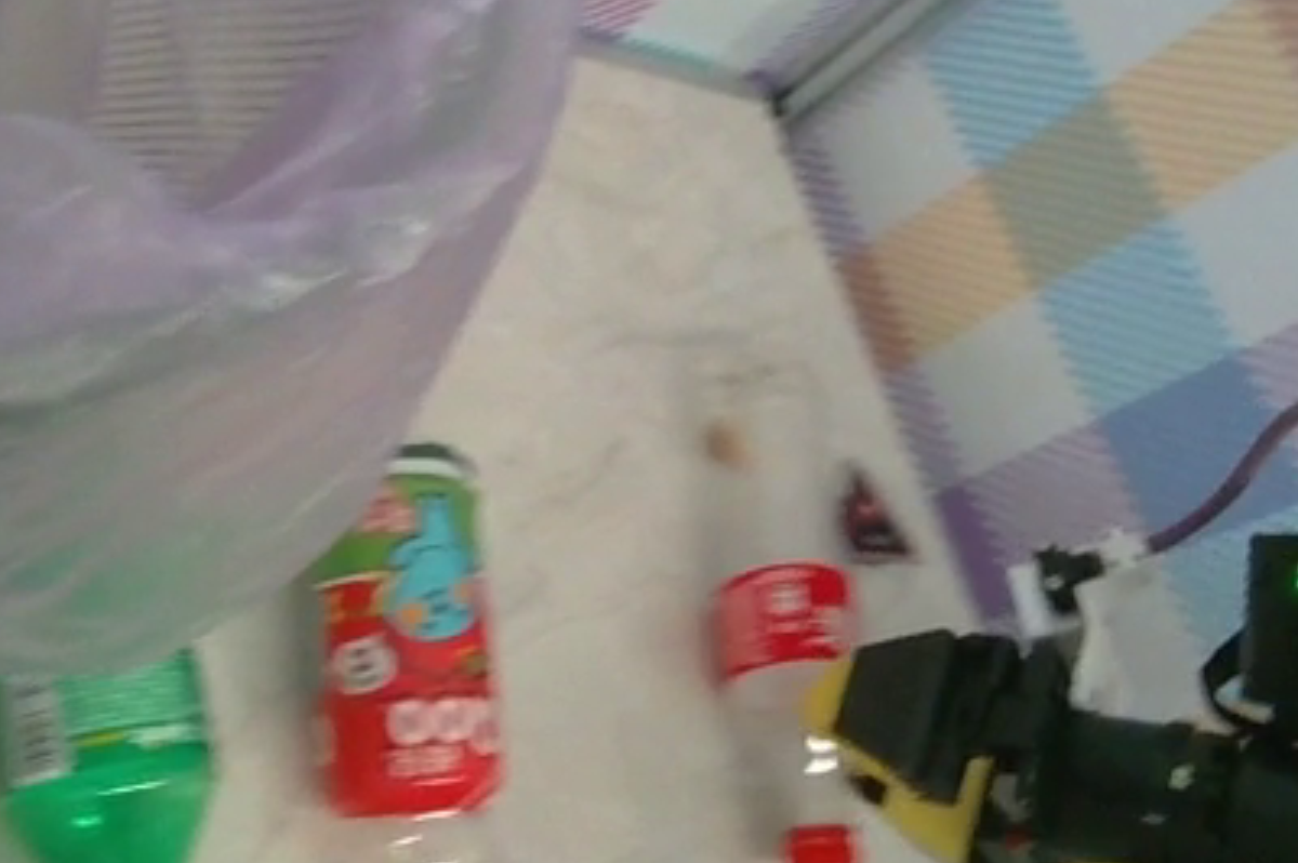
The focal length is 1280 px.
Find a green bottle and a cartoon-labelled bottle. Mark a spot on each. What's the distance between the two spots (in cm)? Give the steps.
Green bottle: pixel (102, 754), depth ≈ 34.1 cm
Cartoon-labelled bottle: pixel (410, 715), depth ≈ 40.3 cm
Offset across the image ≈ 8.0 cm
Depth offset = 40.3 − 34.1 = 6.2 cm
Total distance = √(offset across the image² + depth offset²) = √(8.0² + 6.2²) = 10.1 cm
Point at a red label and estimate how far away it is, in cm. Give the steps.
Position in the image: (780, 614)
Edges: (718, 629), (849, 604)
Apparent size = √((849 − 718)² + (629 − 604)²) = 133 px
Physical size ≈ 5.8 cm
Depth = focal length × physical size ÷ apparent size = 1280 × 5.8 ÷ 133 = 55.8 cm
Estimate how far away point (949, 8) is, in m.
0.807
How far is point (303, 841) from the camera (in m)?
0.426
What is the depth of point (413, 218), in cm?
13.6
